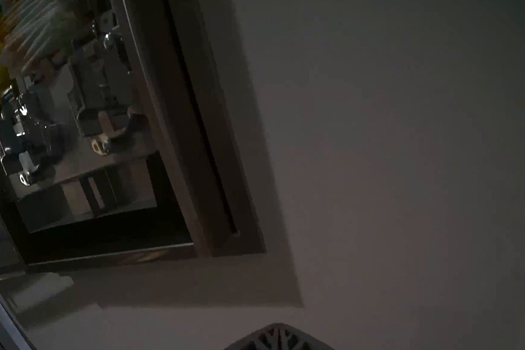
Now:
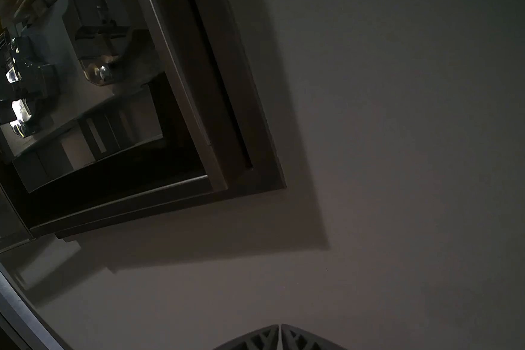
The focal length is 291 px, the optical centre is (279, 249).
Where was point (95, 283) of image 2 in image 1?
[84, 316]
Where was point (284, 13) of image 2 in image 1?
[270, 104]
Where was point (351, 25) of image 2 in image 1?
[328, 119]
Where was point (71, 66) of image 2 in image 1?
[75, 129]
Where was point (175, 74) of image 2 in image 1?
[169, 158]
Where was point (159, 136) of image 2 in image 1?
[153, 205]
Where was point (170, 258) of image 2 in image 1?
[157, 302]
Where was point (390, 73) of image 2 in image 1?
[360, 164]
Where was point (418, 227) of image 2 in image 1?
[383, 296]
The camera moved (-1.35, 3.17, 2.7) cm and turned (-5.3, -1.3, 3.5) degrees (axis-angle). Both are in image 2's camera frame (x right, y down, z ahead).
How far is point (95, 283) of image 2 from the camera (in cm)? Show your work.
Same point in image 1: (84, 316)
Lens distortion: too large to triangulate
Estimated depth ≈ 42.2 cm
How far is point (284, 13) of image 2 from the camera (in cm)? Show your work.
Same point in image 1: (270, 104)
Lens distortion: too large to triangulate
Estimated depth ≈ 18.6 cm
